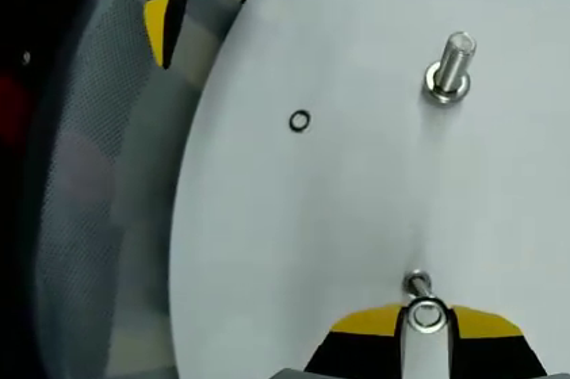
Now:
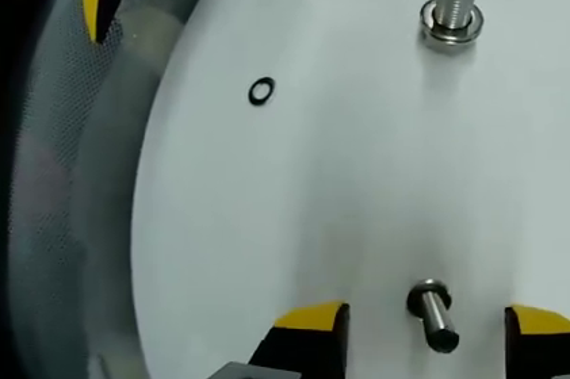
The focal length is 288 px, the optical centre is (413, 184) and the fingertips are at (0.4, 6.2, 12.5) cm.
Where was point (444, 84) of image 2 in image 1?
[437, 130]
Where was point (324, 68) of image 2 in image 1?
[348, 108]
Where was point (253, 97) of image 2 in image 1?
[293, 125]
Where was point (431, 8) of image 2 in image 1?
[433, 70]
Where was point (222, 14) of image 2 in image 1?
[259, 41]
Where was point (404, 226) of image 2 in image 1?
[401, 234]
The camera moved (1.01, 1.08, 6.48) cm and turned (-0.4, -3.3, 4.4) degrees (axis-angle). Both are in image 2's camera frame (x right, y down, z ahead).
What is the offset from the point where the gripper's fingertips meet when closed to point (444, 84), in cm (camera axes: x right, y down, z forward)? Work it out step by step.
Same point in image 1: (437, 130)
Lens distortion: too large to triangulate
Depth by eye ≈ 15.1 cm
Right of the camera ≈ 1.7 cm
Down from the camera ≈ -5.5 cm
From the fingertips = (right, down, depth) − fingertips = (1.7, -5.5, 15.1) − (0.4, 6.2, 12.5) = (1.3, -11.7, 2.6) cm
Would the fingertips close on that exact spot? no
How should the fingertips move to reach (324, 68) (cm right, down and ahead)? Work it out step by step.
Same point in image 1: (348, 108)
Lens distortion: too large to triangulate
Depth by eye ≈ 15.2 cm
Right of the camera ≈ -5.2 cm
Down from the camera ≈ -6.7 cm
From the fingertips = (right, down, depth) − fingertips = (-5.2, -6.7, 15.2) − (0.4, 6.2, 12.5) = (-5.6, -12.9, 2.7) cm
Would the fingertips close on that exact spot? no
